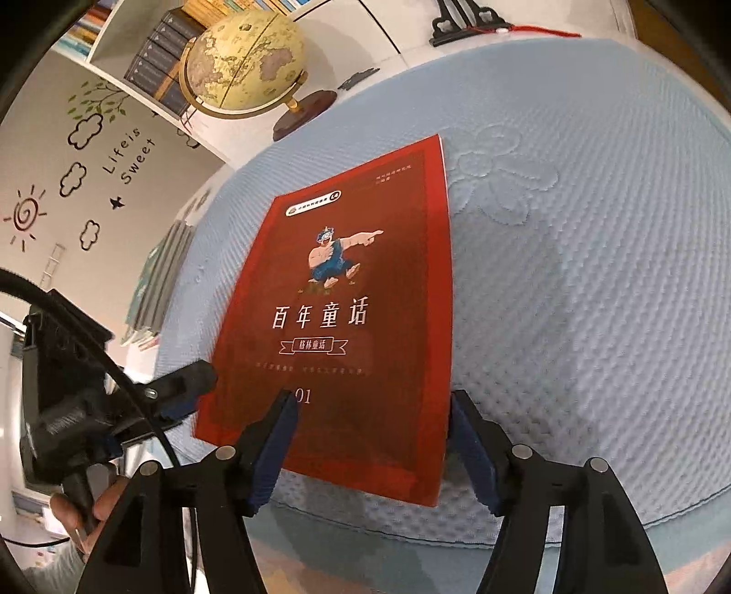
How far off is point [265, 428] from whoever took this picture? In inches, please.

about 3.6 inches

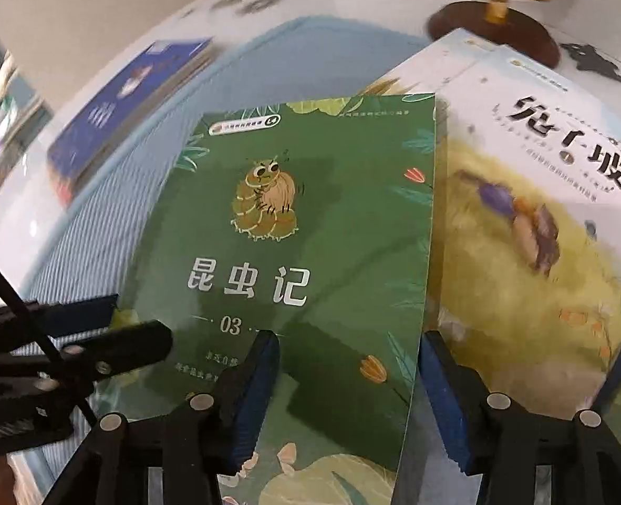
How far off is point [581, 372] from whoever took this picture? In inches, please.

about 3.5 inches

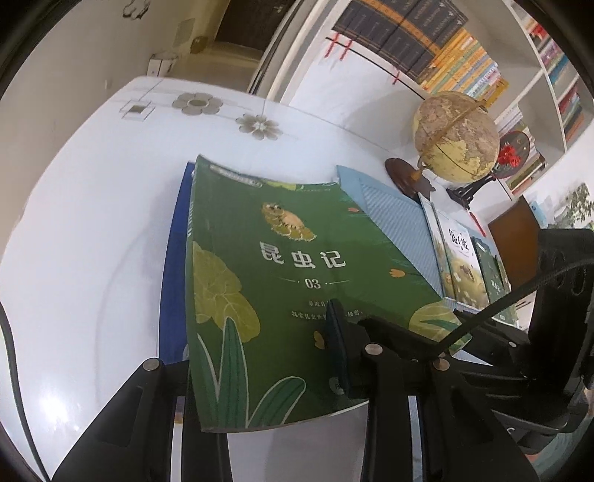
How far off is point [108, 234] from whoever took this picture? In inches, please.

about 6.0 inches

